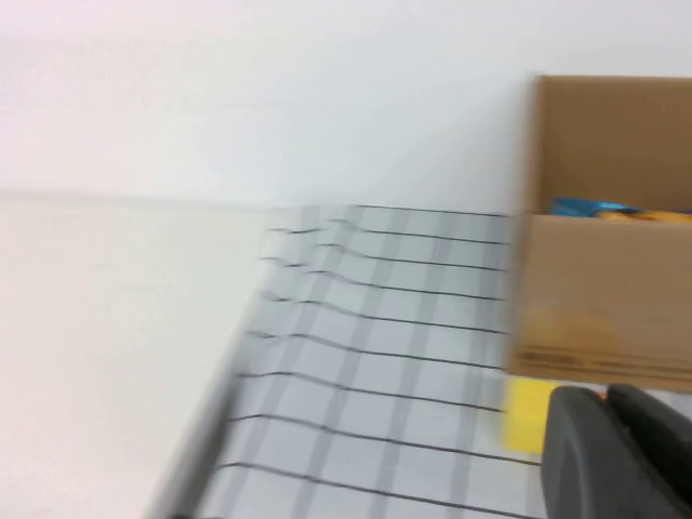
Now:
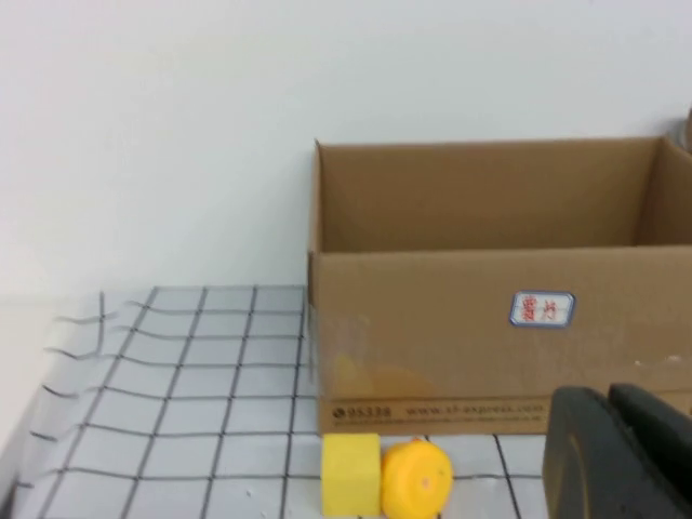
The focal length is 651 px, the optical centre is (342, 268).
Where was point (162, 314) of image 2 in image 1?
[368, 234]
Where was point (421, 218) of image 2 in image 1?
[639, 157]
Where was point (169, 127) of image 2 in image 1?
[385, 59]
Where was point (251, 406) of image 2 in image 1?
[447, 334]
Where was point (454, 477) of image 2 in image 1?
hidden
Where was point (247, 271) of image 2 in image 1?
[448, 198]
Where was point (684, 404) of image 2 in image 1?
out of view
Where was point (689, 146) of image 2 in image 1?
out of view
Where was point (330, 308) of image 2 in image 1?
[532, 268]
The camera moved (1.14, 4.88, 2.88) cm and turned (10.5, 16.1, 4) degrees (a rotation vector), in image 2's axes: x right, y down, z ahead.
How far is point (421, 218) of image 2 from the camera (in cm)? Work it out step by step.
Match in image 1: (639, 157)
Lens distortion: small
Corrected for the turn = (639, 157) rotated by (-10.5, -16.1, -4) degrees = (432, 270)
Shift in y = 270 - 218 = 52 px
Pixels from centre = 270 - 268 = 2 px
Depth = (focal length × move down - pixels from centre × move ahead) / shift = (651 × 4.88 - 2 × 2.88) / 52 = (3176.88 - 5.76) / 52 = 3171.12 / 52 = 61.0 cm
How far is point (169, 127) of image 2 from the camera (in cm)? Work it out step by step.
Match in image 1: (385, 59)
Lens distortion: small
Corrected for the turn = (385, 59) rotated by (-10.5, -16.1, -4) degrees = (191, 186)
Shift in y = 186 - 127 = 59 px
Pixels from centre = 186 - 268 = -82 px
Depth = (focal length × move down - pixels from centre × move ahead) / shift = (651 × 4.88 - (-82) × 2.88) / 59 = (3176.88 - (-236.16)) / 59 = 3413.04 / 59 = 57.8 cm
